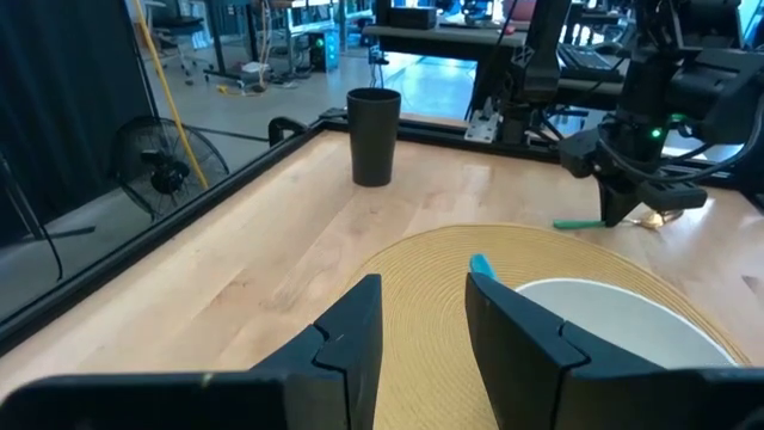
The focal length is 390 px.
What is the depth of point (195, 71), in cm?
441.3
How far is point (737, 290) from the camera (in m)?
0.401
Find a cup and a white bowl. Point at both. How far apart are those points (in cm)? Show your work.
Cup: at (373, 102), depth ≈ 50.4 cm
White bowl: at (638, 324), depth ≈ 28.2 cm
Difference across the image ≈ 30.6 cm
Depth difference = 50.4 - 28.2 = 22.2 cm
Total distance = sqrt(difference across the image^2 + depth difference^2) = sqrt(30.6^2 + 22.2^2) = 37.8 cm
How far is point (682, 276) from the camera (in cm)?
42.0
